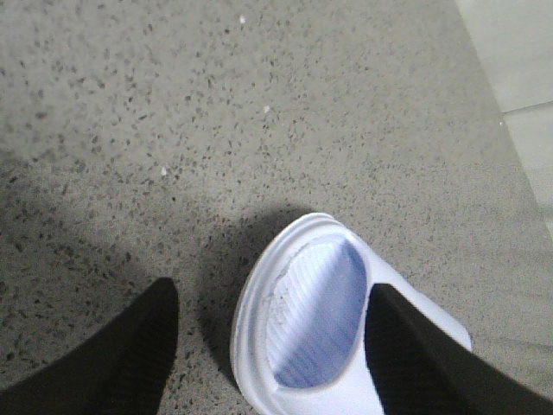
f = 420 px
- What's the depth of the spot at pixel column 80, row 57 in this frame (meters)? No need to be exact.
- 0.15 m from the camera.
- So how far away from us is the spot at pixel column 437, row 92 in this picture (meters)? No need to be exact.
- The camera is 0.35 m from the spot at pixel column 437, row 92.
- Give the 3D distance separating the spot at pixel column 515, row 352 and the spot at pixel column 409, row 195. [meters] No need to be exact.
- 0.26 m
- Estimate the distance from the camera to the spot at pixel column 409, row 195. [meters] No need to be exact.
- Maybe 0.31 m.
